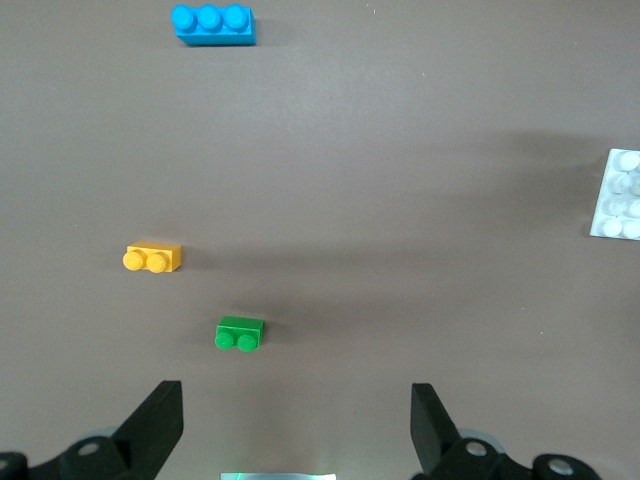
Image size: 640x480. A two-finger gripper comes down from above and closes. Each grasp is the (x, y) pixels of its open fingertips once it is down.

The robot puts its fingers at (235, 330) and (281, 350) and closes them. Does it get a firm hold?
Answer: No

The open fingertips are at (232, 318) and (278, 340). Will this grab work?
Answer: No

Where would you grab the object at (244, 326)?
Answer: [[213, 327], [267, 336]]

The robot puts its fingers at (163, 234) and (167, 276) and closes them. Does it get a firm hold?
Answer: Yes

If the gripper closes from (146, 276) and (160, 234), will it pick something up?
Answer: Yes

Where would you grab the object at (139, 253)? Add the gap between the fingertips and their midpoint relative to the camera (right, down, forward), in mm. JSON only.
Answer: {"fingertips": [[125, 251], [185, 260]], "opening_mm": 86, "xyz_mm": [-239, 16, 552]}

